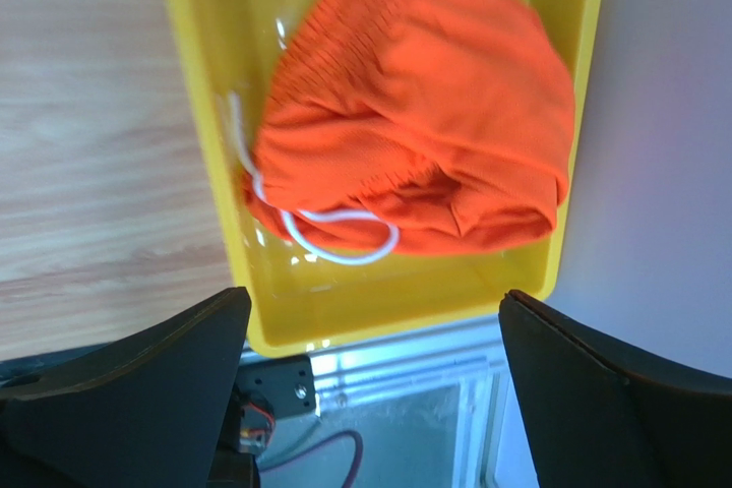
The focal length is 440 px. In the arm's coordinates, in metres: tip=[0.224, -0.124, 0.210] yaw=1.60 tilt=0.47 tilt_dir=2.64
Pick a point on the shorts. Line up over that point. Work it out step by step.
Shorts: at (413, 132)
Spot straight below the gripper: (317, 171)
Error right in the picture ~ 0.058 m
Error up in the picture ~ 0.022 m
Picture right, in the arm's axes = (cos(yaw), sin(yaw)) = (cos(1.60), sin(1.60)) = (-0.029, 1.000)
Picture up, in the arm's axes = (-sin(yaw), cos(yaw)) = (-1.000, -0.029)
Move = error right * picture right + error up * picture up = 0.058 * (-0.029, 1.000) + 0.022 * (-1.000, -0.029) = (-0.024, 0.057) m
Goal = tip + move = (0.224, -0.124) + (-0.024, 0.057) = (0.200, -0.067) m
Distance to move = sqrt((-0.024)**2 + 0.057**2) = 0.062 m
Already lined up (within 0.02 m)? 0.062 >= 0.02, so no
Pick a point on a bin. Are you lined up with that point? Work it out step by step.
Bin: at (217, 182)
Spot straight below the gripper: (317, 171)
Error right in the picture ~ -0.059 m
Error up in the picture ~ -0.002 m
Picture right, in the arm's axes = (cos(yaw), sin(yaw)) = (cos(1.60), sin(1.60)) = (-0.029, 1.000)
Picture up, in the arm's axes = (-sin(yaw), cos(yaw)) = (-1.000, -0.029)
Move = error right * picture right + error up * picture up = -0.059 * (-0.029, 1.000) + (-0.002) * (-1.000, -0.029) = (0.004, -0.059) m
Goal = tip + move = (0.224, -0.124) + (0.004, -0.059) = (0.228, -0.183) m
Distance to move = sqrt(0.004**2 + (-0.059)**2) = 0.059 m
Lined up (within 0.02 m)? 0.059 >= 0.02, so no
